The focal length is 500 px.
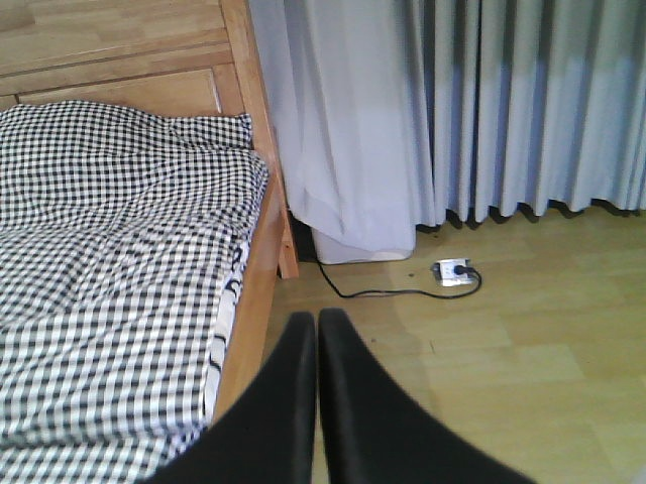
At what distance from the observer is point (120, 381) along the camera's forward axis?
26.36 inches

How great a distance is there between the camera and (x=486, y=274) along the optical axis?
63.27 inches

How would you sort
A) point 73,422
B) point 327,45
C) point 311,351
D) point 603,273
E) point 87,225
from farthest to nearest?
point 603,273, point 327,45, point 87,225, point 73,422, point 311,351

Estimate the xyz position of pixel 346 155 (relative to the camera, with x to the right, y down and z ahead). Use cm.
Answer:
(10.9, -20.1, 153.9)

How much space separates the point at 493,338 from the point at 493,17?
3.021 ft

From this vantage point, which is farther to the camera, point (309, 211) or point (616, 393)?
point (309, 211)

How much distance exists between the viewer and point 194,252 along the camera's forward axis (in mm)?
884

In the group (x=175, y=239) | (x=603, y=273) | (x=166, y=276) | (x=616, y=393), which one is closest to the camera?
(x=166, y=276)

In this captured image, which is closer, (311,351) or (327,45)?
(311,351)

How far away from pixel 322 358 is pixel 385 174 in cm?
151.2

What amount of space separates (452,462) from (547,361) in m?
1.391

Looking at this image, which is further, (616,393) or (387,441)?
(616,393)

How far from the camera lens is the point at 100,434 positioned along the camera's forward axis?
65.2 centimetres

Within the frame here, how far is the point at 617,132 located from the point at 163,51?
146.1 centimetres

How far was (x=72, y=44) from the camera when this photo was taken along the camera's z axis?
1.362 meters

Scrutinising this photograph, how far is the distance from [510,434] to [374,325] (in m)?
0.466

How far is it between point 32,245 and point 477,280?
4.050 feet

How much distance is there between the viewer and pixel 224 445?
67 millimetres

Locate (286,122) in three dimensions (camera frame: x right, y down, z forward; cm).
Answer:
(-7.8, -30.5, 154.5)

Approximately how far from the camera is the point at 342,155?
1532 mm

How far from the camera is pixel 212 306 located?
784mm

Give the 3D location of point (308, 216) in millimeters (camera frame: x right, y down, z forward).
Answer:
(-10, -15, 1587)

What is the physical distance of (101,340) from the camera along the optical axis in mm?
715
